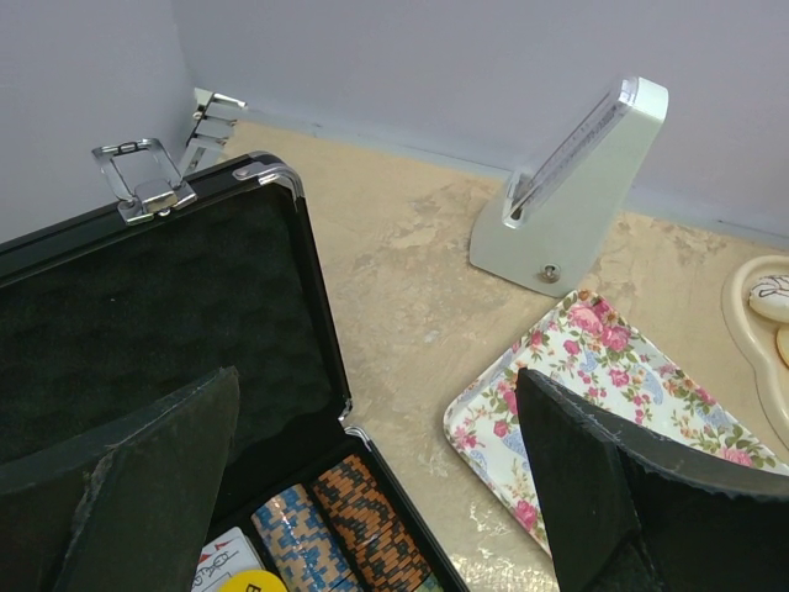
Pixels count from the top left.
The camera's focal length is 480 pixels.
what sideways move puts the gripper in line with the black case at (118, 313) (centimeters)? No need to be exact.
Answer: left 12 cm
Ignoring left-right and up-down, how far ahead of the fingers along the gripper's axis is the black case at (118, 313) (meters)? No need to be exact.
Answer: about 0.06 m
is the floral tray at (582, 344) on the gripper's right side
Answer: yes
